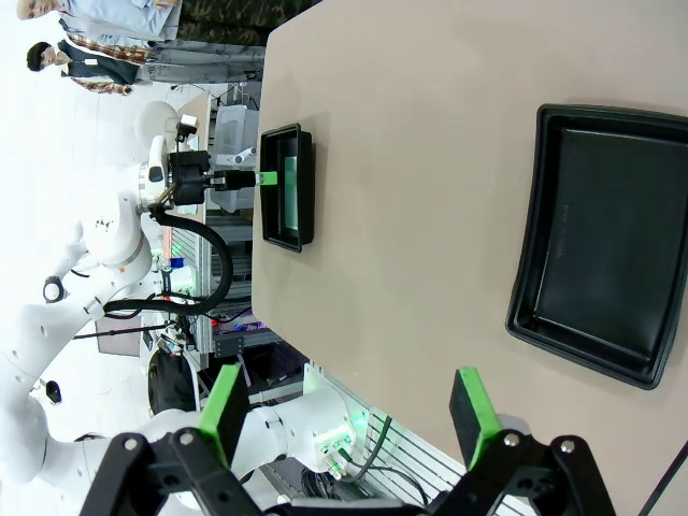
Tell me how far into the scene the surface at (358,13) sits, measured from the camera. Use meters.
0.454
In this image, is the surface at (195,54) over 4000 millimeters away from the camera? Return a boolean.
False
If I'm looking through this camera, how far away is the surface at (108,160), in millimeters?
2393
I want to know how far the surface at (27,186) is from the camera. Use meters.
2.018
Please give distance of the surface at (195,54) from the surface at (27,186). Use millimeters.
1515
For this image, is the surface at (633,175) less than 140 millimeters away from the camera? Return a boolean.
False
